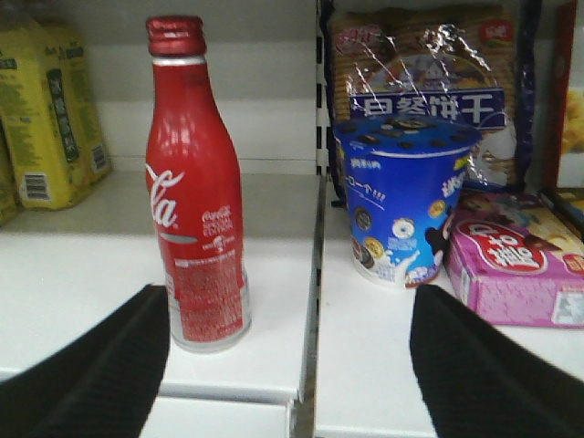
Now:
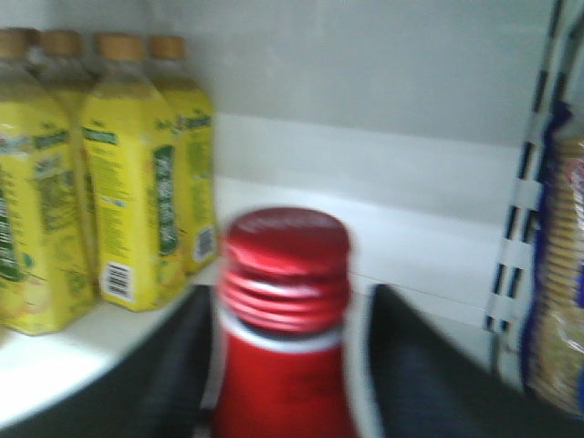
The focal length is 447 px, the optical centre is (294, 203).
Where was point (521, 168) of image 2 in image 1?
[317, 55]
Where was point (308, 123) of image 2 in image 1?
hidden
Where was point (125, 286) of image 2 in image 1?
[43, 190]
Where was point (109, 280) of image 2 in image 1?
[27, 189]
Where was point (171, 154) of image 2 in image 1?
[60, 77]
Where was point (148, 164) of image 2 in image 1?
[44, 84]
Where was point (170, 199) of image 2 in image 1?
[66, 115]
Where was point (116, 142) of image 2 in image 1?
[15, 67]
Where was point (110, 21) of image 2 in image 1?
out of view
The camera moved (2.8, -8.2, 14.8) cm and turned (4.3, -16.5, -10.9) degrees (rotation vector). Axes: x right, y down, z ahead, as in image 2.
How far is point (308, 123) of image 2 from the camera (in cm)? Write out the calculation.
Same point in image 1: hidden, so can't triangulate
Estimated depth ≈ 41.2 cm
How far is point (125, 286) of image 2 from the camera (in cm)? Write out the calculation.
Same point in image 1: (43, 190)
Lens distortion: small
Without the rotation = (43, 190) rotated by (-4.3, 16.5, 10.9) degrees = (195, 192)
Parallax in y = 192 − 286 = -94 px
Pixels from centre = 192 − 203 = -11 px
Depth = (focal length × move down − pixels from centre × move ahead) / parallax = (447 × (-8.2) − (-11) × 14.8) / (-94) = (-3665.4 − (-162.8)) / (-94) = -3502.6 / (-94) = 37.3 cm
